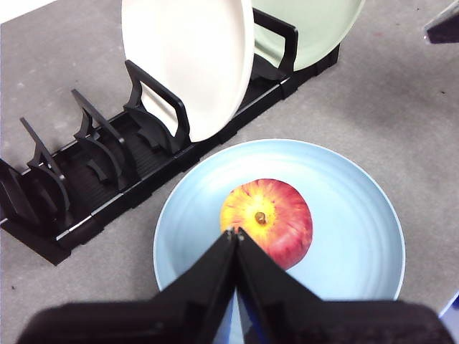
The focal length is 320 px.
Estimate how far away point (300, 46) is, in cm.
38.4
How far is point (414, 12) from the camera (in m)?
0.483
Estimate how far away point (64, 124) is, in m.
0.425
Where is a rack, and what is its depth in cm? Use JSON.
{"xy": [58, 203], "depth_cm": 31.6}
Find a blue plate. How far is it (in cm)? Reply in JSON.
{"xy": [354, 259], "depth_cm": 27.0}
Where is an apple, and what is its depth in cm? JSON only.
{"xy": [267, 207], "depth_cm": 23.8}
